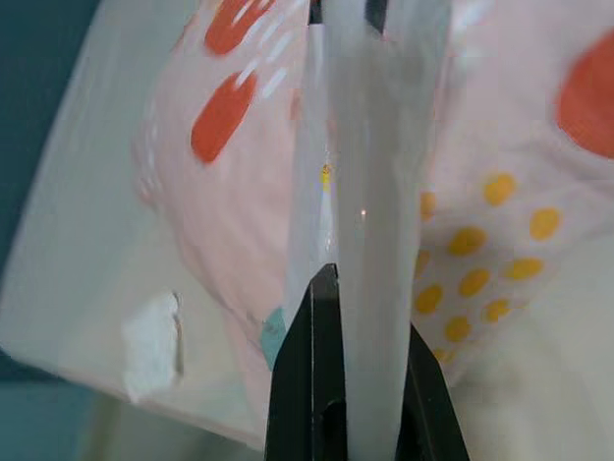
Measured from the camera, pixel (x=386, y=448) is 63 mm away.
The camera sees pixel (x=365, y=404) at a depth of 66 mm.
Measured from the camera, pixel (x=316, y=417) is 63 mm away.
